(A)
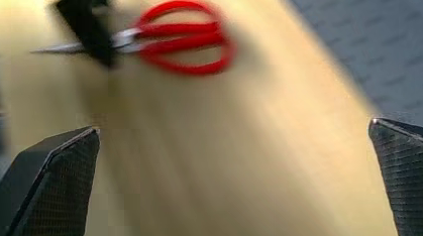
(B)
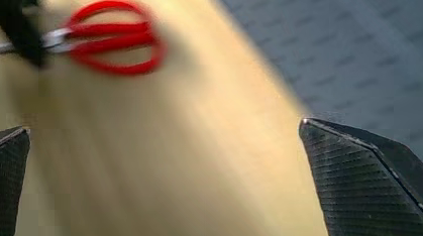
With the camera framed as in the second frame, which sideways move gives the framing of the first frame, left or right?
left
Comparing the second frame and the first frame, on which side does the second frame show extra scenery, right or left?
right
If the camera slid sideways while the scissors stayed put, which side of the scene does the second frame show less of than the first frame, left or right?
left
